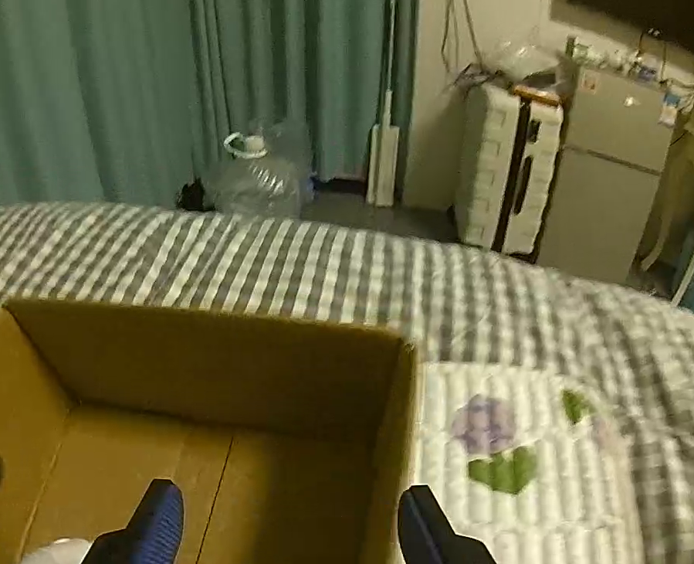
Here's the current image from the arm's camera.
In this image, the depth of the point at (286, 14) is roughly 1.75 m.
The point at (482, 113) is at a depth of 1.48 m.
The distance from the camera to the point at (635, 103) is 1.30 m.
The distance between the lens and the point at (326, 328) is 0.20 m.
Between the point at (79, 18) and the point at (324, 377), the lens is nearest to the point at (324, 377).
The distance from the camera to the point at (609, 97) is 1.31 m.
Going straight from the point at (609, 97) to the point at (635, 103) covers 0.10 m.
